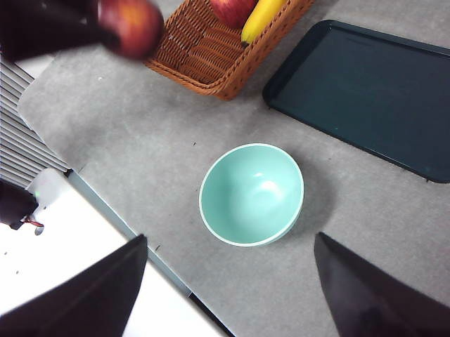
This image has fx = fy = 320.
[request] To back away from the dark tray at (373, 88), should the gripper move toward the right or left side of the image?
[reply] Left.
[request] Which half of the frame is the worse place to drop a tool that must not touch the dark tray at (373, 88), left or right?
[reply] Right.
